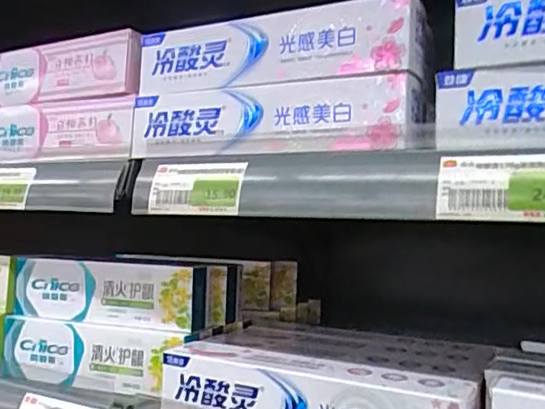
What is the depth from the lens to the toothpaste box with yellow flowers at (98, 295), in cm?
52.7
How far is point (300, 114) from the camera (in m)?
0.403
